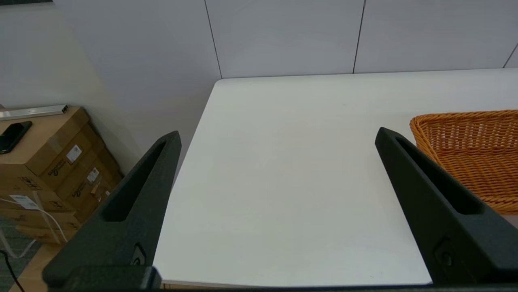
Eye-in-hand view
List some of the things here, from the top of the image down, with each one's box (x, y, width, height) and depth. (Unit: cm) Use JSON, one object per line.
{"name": "silver metal bar", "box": [0, 105, 68, 16], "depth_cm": 102.5}
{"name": "brown cardboard box", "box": [0, 107, 89, 84], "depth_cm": 91.4}
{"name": "brown wicker basket", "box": [410, 110, 108, 105], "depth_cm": 50.3}
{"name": "black smartphone", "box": [0, 121, 32, 33], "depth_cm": 91.4}
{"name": "brown cardboard box", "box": [66, 159, 49, 56], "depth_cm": 112.3}
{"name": "brown cardboard box", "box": [0, 190, 74, 22], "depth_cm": 97.4}
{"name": "brown cardboard box", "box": [0, 209, 82, 21], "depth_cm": 106.7}
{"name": "brown cardboard box", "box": [16, 225, 61, 19], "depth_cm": 118.1}

